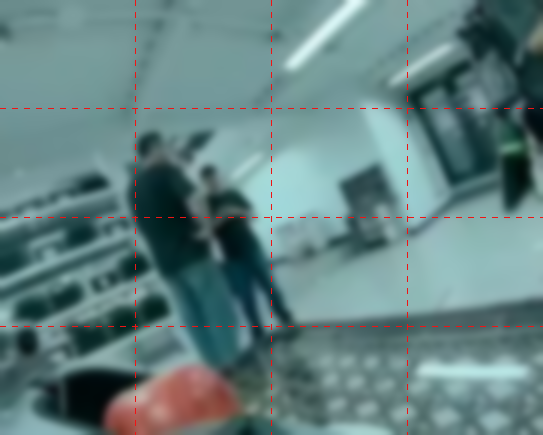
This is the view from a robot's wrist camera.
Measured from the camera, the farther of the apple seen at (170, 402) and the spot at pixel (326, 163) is the spot at pixel (326, 163).
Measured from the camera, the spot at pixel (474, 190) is 5.36 m away.
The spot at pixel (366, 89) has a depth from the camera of 4.99 m.
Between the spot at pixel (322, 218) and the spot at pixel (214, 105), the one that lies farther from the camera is the spot at pixel (322, 218).
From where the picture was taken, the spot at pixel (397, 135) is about 5.10 m away.
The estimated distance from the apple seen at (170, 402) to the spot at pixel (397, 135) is 5.69 m.
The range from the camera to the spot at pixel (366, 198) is 4.87 m.
